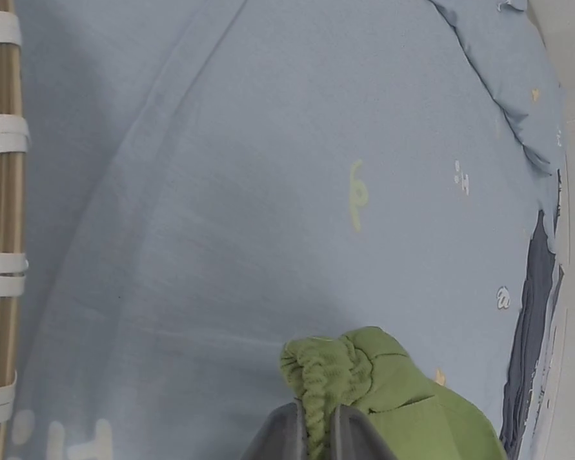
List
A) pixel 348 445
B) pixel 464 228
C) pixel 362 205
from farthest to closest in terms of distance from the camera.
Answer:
1. pixel 464 228
2. pixel 362 205
3. pixel 348 445

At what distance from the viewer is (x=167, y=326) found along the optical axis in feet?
0.49

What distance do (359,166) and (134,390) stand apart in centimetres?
20.4

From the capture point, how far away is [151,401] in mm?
142

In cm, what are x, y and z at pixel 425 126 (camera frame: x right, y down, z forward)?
(14.0, -10.7, 31.7)

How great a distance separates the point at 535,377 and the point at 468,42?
0.76 m

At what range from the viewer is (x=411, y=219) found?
288mm

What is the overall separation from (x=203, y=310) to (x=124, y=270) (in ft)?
0.14

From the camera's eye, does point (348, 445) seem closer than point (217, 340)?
Yes

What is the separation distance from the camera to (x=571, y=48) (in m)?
1.05

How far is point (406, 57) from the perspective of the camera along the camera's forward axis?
1.002 ft

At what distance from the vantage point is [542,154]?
59.9 cm

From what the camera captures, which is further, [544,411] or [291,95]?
[544,411]

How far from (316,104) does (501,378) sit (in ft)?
1.77

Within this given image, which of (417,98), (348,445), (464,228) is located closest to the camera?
(348,445)

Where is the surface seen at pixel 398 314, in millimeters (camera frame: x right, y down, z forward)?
(94, 72, 270)

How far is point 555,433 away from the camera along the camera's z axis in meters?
0.64

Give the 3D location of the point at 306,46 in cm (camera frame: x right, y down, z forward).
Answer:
(1.1, -12.9, 21.8)

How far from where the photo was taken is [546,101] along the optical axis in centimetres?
55.4

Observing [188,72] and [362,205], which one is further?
[362,205]

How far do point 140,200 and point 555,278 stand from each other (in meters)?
0.99

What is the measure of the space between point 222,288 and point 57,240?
8.1 cm

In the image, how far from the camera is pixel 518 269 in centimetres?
52.6
